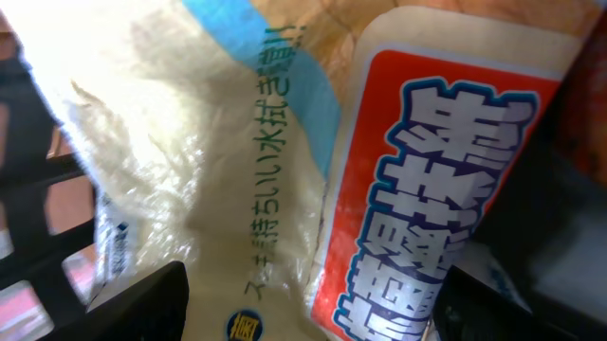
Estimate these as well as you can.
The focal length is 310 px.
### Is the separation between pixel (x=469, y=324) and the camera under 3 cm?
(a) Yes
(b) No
(b)

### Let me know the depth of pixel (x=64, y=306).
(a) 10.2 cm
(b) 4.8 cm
(a)

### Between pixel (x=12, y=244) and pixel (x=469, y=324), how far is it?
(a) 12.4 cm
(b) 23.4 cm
(a)

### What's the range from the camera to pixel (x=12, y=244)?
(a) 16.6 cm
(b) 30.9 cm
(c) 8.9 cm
(c)

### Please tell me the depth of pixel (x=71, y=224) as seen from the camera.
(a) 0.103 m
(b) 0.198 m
(a)

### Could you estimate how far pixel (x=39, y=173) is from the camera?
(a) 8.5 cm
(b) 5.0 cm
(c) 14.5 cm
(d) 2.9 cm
(a)

